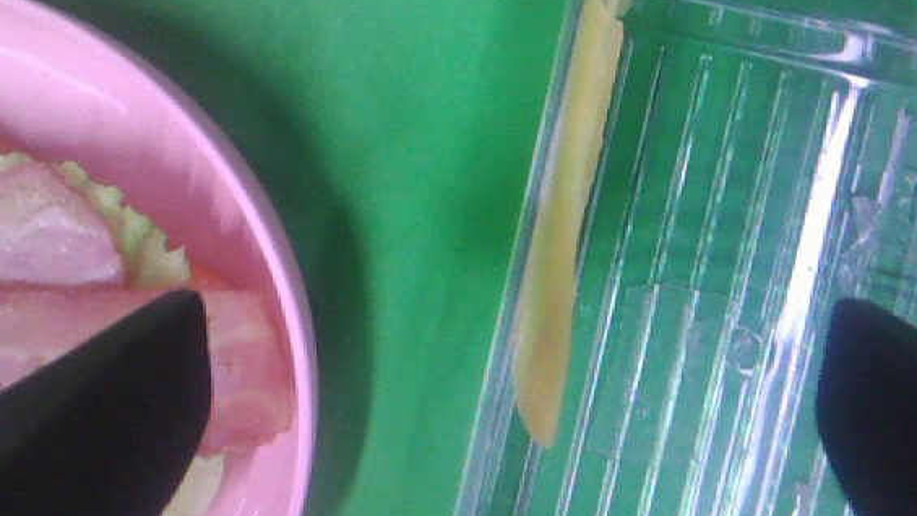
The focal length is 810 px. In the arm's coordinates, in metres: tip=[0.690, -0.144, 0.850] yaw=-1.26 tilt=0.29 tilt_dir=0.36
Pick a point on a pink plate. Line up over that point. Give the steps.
Pink plate: at (81, 99)
Spot straight below the gripper: (518, 301)
Error right in the image ≈ -0.115 m
Error up in the image ≈ 0.036 m
Image right, in the arm's axes = (cos(yaw), sin(yaw)) = (cos(-1.26), sin(-1.26)) = (0.306, -0.952)
Image up, in the arm's axes = (-sin(yaw), cos(yaw)) = (0.952, 0.306)
Move = error right · image right + error up · image up = -0.115 · (0.306, -0.952) + 0.036 · (0.952, 0.306) = (-0.001, 0.120) m
Target = tip + move = (0.690, -0.144) + (-0.001, 0.120) = (0.689, -0.024) m
Distance to move = √((-0.001)² + 0.120²) = 0.120 m
Lined up before moving (within 0.02 m)? 0.120 ≥ 0.02, so no
